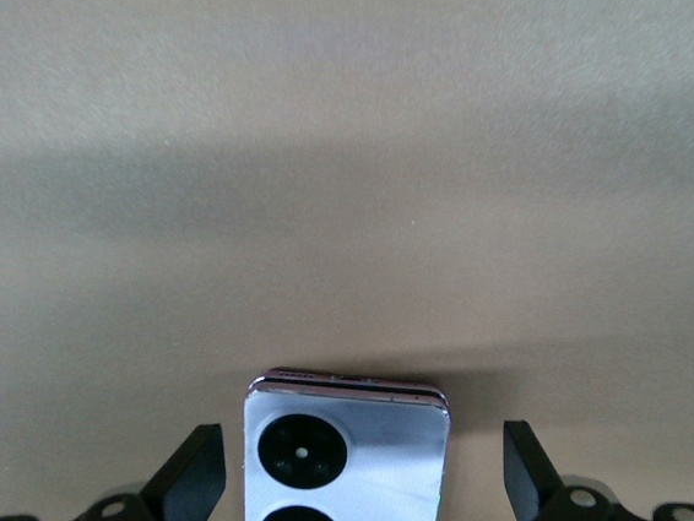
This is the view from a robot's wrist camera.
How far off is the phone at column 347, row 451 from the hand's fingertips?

Looks like 0.010m.

